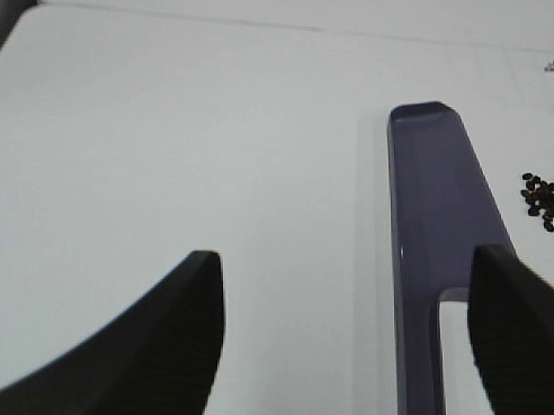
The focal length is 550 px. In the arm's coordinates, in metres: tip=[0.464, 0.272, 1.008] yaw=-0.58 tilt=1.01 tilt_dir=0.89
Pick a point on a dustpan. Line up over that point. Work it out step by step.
Dustpan: pixel (430, 234)
Where the gripper would land: below the image
Offset right in the image ≈ 0.131 m
Offset up in the image ≈ 0.173 m
Image right, in the arm's axes = (cos(yaw), sin(yaw)) = (cos(-0.58), sin(-0.58)) = (0.836, -0.548)
Image up, in the arm's axes = (-sin(yaw), cos(yaw)) = (0.548, 0.836)
Move = offset right × image right + offset up × image up = 0.131 × (0.836, -0.548) + 0.173 × (0.548, 0.836) = (0.204, 0.073) m
New position = tip + move = (0.464, 0.272) + (0.204, 0.073) = (0.668, 0.345) m
Length of the move = √(0.204² + 0.073²) = 0.217 m
Lined up to begin with (within 0.02 m)? 0.217 ≥ 0.02, so no
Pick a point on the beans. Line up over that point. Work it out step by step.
Beans: pixel (552, 199)
Where the gripper would land: below the image
Offset right in the image ≈ 0.254 m
Offset up in the image ≈ 0.223 m
Image right, in the arm's axes = (cos(yaw), sin(yaw)) = (cos(-0.58), sin(-0.58)) = (0.836, -0.548)
Image up, in the arm's axes = (-sin(yaw), cos(yaw)) = (0.548, 0.836)
Move = offset right × image right + offset up × image up = 0.254 × (0.836, -0.548) + 0.223 × (0.548, 0.836) = (0.335, 0.047) m
New position = tip + move = (0.464, 0.272) + (0.335, 0.047) = (0.799, 0.319) m
Length of the move = √(0.335² + 0.047²) = 0.338 m
Lined up to begin with (within 0.02 m)? 0.338 ≥ 0.02, so no
